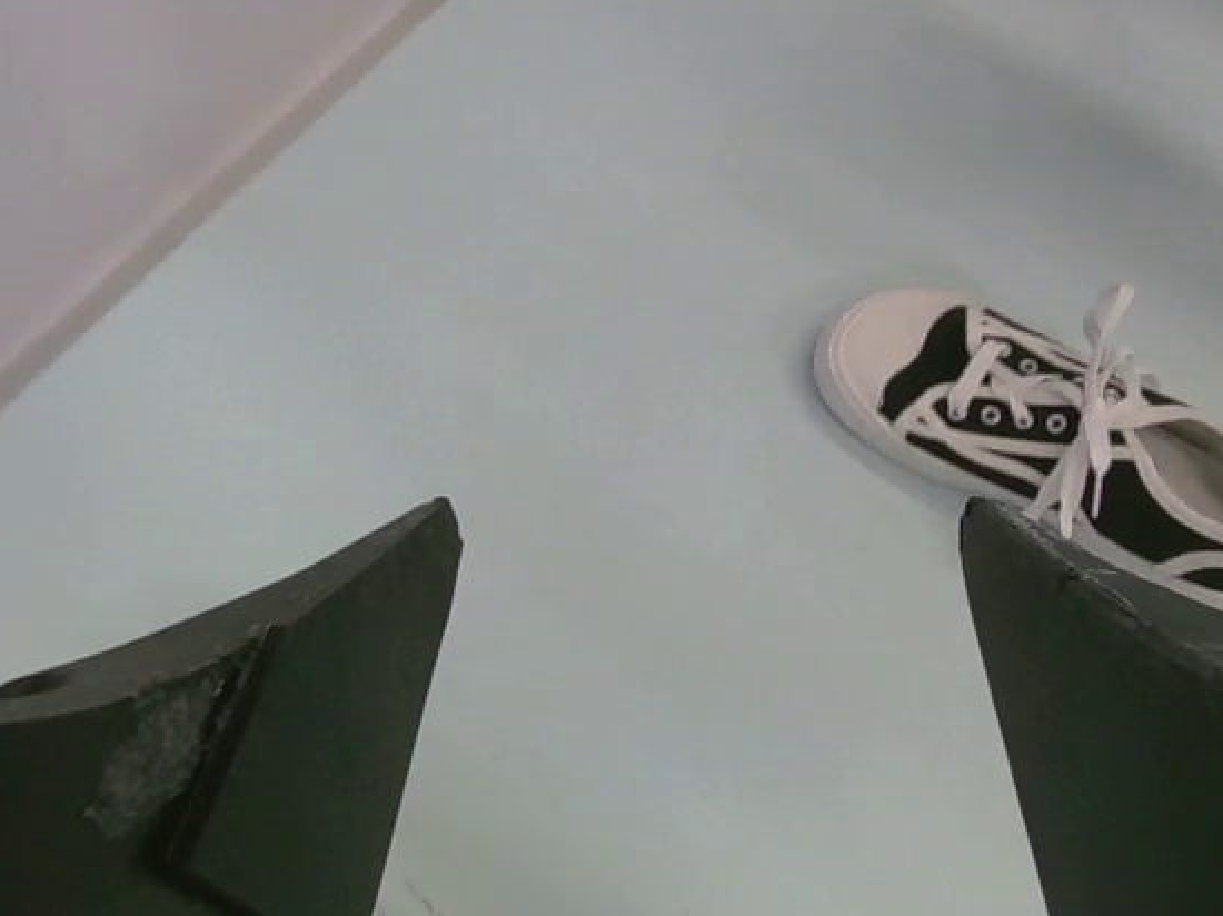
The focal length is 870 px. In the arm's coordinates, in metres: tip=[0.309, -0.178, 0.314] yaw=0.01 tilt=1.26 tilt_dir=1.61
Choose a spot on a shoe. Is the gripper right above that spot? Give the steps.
Shoe: pixel (986, 405)
Where the gripper would land: (775, 669)
Offset right in the picture ≈ 0.105 m
Offset up in the picture ≈ 0.113 m
Picture right, in the arm's axes = (cos(yaw), sin(yaw)) = (cos(0.01), sin(0.01)) = (1.000, 0.010)
Picture up, in the arm's axes = (-sin(yaw), cos(yaw)) = (-0.010, 1.000)
Move = offset right × picture right + offset up × picture up = 0.105 × (1.000, 0.010) + 0.113 × (-0.010, 1.000) = (0.104, 0.114) m
Target = tip + move = (0.309, -0.178) + (0.104, 0.114) = (0.413, -0.064) m
Distance to move = √(0.104² + 0.114²) = 0.154 m
Lined up (within 0.02 m)? 0.154 ≥ 0.02, so no
